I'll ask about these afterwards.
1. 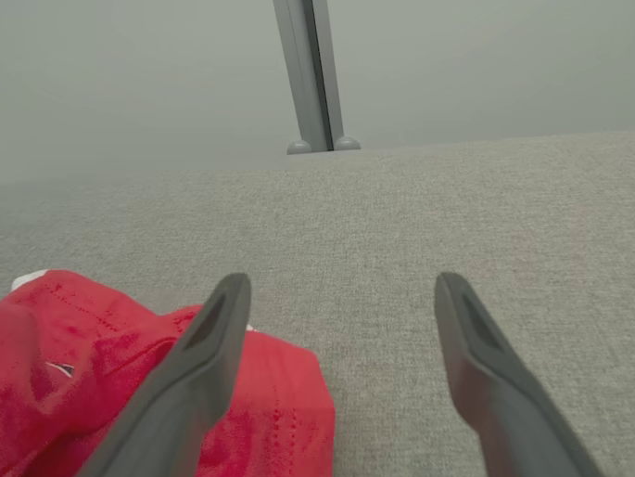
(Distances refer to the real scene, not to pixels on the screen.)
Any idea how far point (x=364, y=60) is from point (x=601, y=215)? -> 0.454 m
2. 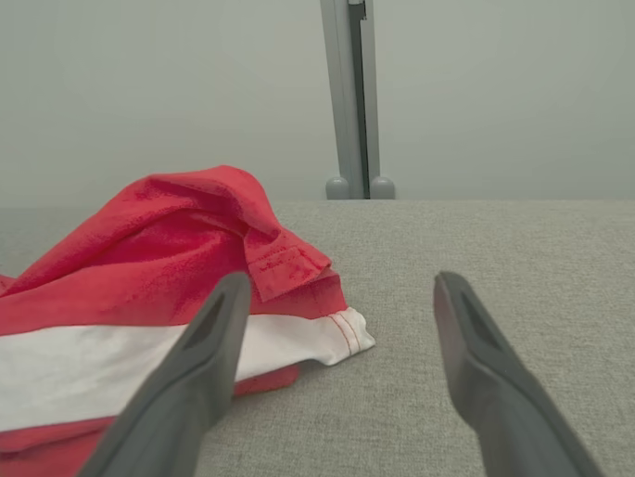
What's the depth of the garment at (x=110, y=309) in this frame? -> 0.197 m
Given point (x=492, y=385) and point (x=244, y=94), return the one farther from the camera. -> Point (x=244, y=94)
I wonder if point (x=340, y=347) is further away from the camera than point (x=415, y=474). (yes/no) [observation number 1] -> Yes
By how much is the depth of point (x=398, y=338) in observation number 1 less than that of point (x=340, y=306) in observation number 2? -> 0.051 m
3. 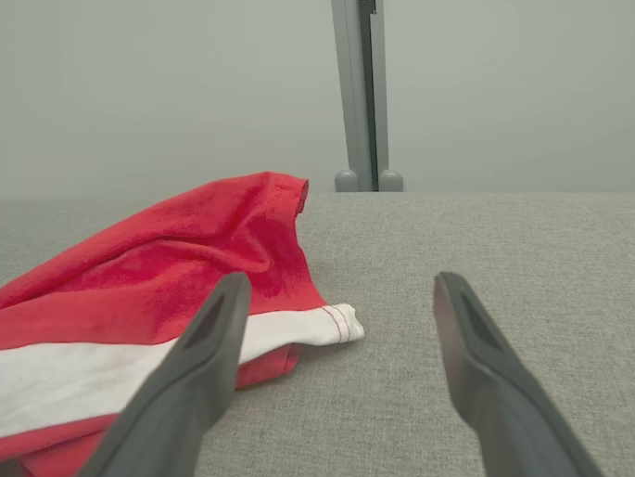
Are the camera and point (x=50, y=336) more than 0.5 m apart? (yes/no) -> No
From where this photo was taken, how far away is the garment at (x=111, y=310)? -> 0.223 m
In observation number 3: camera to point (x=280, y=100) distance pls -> 0.716 m
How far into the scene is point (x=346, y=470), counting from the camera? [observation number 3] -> 0.196 m
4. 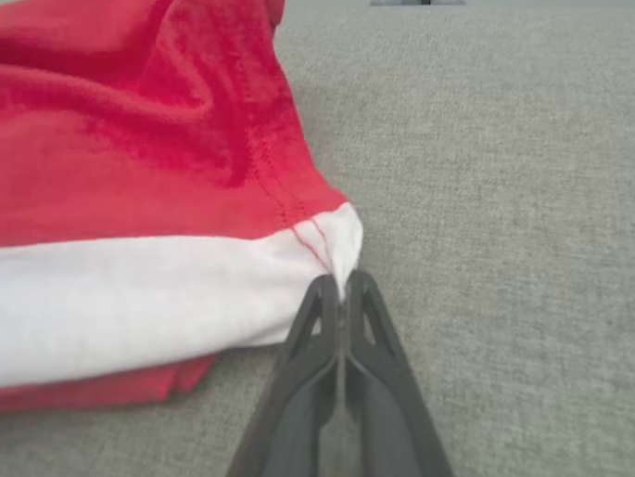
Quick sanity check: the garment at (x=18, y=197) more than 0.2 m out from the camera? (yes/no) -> No
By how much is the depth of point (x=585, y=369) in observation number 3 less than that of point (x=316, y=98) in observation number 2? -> 0.461 m
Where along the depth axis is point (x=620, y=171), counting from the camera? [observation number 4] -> 0.135 m
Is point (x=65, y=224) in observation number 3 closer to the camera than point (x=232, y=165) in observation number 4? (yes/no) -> No
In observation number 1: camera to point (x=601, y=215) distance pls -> 0.237 m
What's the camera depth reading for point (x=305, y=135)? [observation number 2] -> 0.721 m
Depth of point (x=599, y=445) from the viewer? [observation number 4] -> 0.088 m
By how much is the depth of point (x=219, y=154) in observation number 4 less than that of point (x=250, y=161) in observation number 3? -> 0.643 m
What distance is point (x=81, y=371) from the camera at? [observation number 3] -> 0.196 m
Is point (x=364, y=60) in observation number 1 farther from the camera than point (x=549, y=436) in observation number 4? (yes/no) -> Yes
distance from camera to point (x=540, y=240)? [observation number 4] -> 0.122 m
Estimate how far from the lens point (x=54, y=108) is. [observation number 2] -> 0.783 m
